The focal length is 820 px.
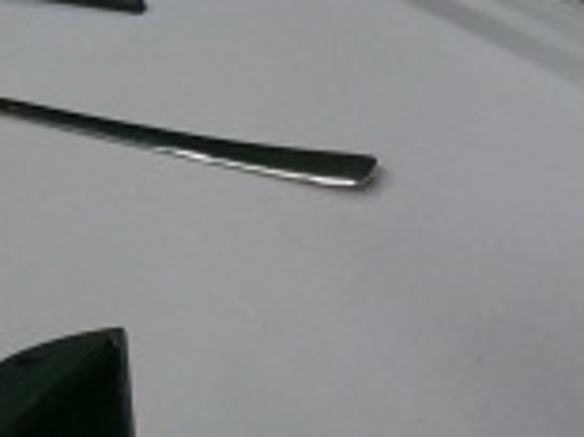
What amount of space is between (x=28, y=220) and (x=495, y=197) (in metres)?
0.115

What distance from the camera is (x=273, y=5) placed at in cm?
26.2

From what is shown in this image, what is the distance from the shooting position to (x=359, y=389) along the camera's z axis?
0.155 meters

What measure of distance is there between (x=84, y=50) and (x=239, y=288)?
0.394 ft

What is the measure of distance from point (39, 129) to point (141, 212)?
54mm

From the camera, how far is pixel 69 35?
278 millimetres

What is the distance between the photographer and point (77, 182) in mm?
222

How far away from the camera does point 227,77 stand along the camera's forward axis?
0.240 metres

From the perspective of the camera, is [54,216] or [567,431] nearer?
[567,431]

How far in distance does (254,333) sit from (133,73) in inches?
4.37

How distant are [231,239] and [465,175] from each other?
0.056 metres

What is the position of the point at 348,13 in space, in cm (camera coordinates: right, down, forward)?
(1.8, -6.1, 25.1)

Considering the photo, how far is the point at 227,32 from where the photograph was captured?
0.258 m

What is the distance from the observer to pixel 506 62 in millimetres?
216

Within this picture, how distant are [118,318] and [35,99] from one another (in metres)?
0.097

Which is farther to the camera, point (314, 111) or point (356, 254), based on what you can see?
point (314, 111)

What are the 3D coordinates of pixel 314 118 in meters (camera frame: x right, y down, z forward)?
(0.007, -0.026, 0.218)

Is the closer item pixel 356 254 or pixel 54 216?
pixel 356 254

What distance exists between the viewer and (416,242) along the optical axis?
0.584 ft

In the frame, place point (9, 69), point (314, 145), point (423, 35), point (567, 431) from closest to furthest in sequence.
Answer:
1. point (567, 431)
2. point (314, 145)
3. point (423, 35)
4. point (9, 69)

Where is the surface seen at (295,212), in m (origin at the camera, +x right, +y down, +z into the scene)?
(0.002, -0.001, 0.195)

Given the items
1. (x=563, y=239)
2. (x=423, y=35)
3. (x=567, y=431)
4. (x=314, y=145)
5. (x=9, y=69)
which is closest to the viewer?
(x=567, y=431)

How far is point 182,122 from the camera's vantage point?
0.755ft
